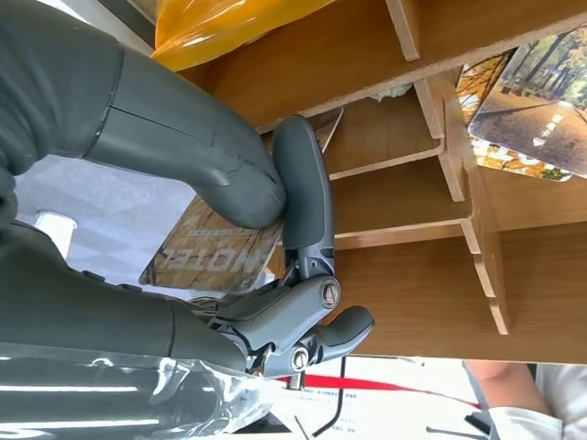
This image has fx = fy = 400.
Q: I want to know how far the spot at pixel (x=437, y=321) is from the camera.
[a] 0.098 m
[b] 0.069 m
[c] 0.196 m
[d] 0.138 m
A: [c]
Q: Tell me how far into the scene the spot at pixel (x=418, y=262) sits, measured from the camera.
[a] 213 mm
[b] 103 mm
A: [a]
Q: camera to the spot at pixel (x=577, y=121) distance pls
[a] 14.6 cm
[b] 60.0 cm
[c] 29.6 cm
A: [a]
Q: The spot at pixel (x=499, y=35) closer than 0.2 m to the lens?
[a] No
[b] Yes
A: [b]
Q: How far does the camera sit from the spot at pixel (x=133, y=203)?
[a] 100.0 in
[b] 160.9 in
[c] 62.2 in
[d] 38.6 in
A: [a]
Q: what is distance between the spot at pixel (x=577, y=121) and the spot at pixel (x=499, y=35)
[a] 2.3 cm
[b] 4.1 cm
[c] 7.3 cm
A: [c]
